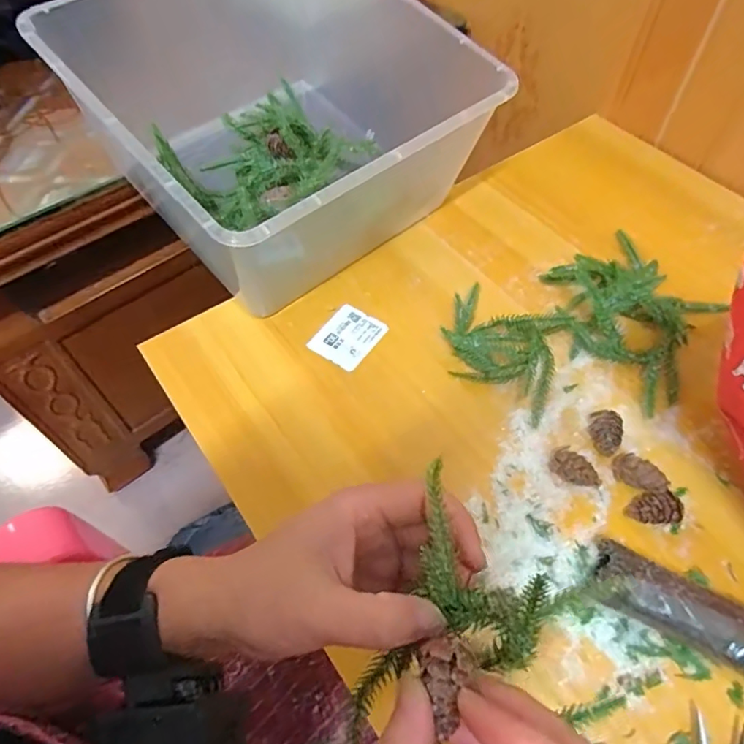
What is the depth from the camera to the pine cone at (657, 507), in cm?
36.9
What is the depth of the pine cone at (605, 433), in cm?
40.3
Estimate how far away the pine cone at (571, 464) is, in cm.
38.5
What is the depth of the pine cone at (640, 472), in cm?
38.0
